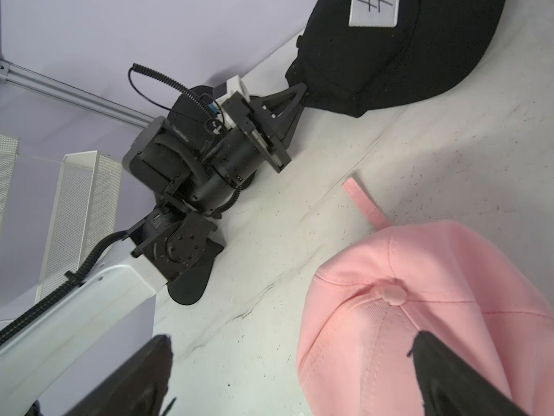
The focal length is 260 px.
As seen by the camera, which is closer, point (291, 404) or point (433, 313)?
point (433, 313)

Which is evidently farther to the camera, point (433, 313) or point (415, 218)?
point (415, 218)

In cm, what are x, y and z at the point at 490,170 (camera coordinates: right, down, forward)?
(19.4, -3.1, 22.2)

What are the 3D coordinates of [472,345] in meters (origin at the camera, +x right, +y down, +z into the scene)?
(0.104, 0.067, 0.131)

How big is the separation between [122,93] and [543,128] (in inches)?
32.04

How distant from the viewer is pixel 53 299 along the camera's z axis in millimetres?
276

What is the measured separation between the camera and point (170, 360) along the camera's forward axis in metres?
0.10

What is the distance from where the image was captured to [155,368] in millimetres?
89

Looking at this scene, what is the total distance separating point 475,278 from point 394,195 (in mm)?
139

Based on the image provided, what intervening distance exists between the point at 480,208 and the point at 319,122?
23.0 centimetres

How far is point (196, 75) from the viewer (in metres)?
0.59

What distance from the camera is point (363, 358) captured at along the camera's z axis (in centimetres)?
16.1

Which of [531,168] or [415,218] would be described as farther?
[415,218]

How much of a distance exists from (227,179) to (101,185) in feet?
1.30

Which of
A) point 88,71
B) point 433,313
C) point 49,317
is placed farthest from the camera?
point 88,71

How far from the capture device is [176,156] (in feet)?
0.94

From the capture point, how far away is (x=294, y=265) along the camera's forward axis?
0.37 meters

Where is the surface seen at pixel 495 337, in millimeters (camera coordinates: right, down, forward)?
(125, 69, 141)

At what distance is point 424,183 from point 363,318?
0.16m

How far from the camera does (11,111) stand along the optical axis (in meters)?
0.59

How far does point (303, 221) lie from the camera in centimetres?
37.4

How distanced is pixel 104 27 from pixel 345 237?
56.0 cm

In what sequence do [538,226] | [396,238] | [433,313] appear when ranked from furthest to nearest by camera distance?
[538,226] → [396,238] → [433,313]
